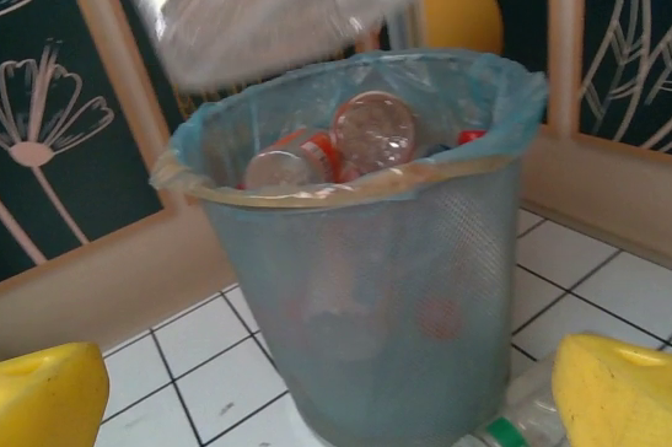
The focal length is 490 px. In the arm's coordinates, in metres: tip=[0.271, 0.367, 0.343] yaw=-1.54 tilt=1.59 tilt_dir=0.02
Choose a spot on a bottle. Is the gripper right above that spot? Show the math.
Bottle: pixel (525, 439)
Where the gripper would land: below the picture
Error right in the picture ≈ 0.099 m
Error up in the picture ≈ 0.175 m
Picture right, in the arm's axes = (cos(yaw), sin(yaw)) = (cos(-1.54), sin(-1.54)) = (0.031, -1.000)
Picture up, in the arm's axes = (-sin(yaw), cos(yaw)) = (1.000, 0.031)
Move = error right × picture right + error up × picture up = 0.099 × (0.031, -1.000) + 0.175 × (1.000, 0.031) = (0.178, -0.094) m
Target = tip + move = (0.271, 0.367) + (0.178, -0.094) = (0.449, 0.273) m
Distance to move = √(0.178² + (-0.094)²) = 0.201 m
Lined up (within 0.02 m)? 0.201 ≥ 0.02, so no
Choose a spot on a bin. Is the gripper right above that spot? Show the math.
Bin: pixel (377, 276)
Where the gripper would land: below the picture
Error right in the picture ≈ 0.014 m
Error up in the picture ≈ 0.169 m
Picture right, in the arm's axes = (cos(yaw), sin(yaw)) = (cos(-1.54), sin(-1.54)) = (0.031, -1.000)
Picture up, in the arm's axes = (-sin(yaw), cos(yaw)) = (1.000, 0.031)
Move = error right × picture right + error up × picture up = 0.014 × (0.031, -1.000) + 0.169 × (1.000, 0.031) = (0.169, -0.009) m
Target = tip + move = (0.271, 0.367) + (0.169, -0.009) = (0.440, 0.358) m
Distance to move = √(0.169² + (-0.009)²) = 0.169 m
Lined up (within 0.02 m)? 0.169 ≥ 0.02, so no
